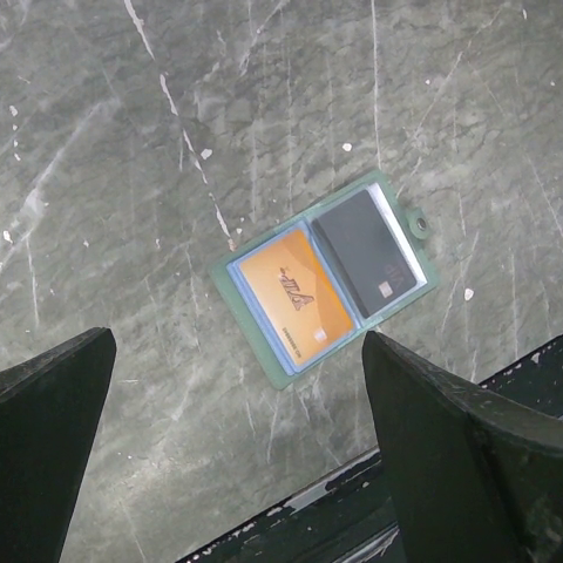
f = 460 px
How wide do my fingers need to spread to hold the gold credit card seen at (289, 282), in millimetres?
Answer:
54 mm
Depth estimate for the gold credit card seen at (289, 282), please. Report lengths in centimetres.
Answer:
33.7 cm
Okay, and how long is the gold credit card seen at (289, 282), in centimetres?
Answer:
8.8 cm
